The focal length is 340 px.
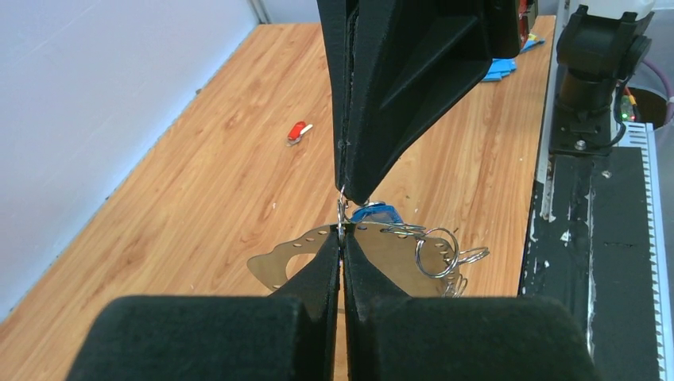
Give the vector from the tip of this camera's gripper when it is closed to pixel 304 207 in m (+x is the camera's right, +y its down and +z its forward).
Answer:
(-0.058, 0.002, 0.372)

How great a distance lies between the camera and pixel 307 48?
31.21 inches

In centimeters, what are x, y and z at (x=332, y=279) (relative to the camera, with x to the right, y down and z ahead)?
(-0.3, 2.3, 9.3)

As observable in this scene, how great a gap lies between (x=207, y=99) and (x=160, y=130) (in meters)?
0.122

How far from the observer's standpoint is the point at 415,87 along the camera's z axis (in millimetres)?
131

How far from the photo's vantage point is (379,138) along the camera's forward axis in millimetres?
127

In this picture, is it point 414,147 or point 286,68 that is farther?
point 286,68

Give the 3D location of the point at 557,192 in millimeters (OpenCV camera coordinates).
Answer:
(274, -2, 435)

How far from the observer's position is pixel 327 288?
0.085 metres

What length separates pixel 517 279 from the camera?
386 mm

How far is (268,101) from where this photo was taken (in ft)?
2.312

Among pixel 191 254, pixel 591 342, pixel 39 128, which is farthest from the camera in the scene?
pixel 39 128

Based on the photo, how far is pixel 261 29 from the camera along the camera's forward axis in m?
0.905

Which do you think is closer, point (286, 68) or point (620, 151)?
point (620, 151)

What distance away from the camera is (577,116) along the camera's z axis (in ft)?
1.577

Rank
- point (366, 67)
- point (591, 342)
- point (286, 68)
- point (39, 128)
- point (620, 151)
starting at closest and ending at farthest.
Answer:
1. point (366, 67)
2. point (591, 342)
3. point (620, 151)
4. point (39, 128)
5. point (286, 68)

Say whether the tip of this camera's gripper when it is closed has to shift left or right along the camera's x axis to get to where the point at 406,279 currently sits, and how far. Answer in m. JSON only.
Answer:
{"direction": "right", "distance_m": 0.029}

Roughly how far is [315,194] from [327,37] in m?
0.415

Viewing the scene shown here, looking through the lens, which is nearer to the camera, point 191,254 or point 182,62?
point 191,254

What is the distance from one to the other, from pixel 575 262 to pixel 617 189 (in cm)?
11.6

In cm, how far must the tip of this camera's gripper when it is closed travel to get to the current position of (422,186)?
36.1

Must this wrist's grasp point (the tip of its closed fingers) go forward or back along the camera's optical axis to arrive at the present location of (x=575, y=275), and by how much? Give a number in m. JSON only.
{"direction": "forward", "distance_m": 0.223}

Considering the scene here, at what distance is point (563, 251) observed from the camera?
391mm

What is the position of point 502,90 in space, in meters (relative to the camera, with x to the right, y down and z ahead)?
(0.263, -0.171, 0.562)

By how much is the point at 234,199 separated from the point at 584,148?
20.47 inches

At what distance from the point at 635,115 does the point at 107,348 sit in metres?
0.631

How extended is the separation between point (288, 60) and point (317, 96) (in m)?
0.171
